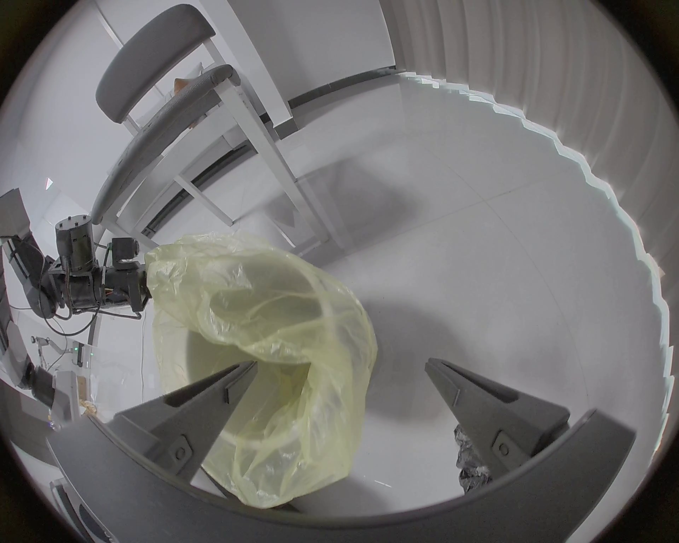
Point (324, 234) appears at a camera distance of 49.1 cm.
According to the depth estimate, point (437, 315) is 34.3 cm from the camera.
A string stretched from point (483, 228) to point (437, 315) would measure 25.8 cm.
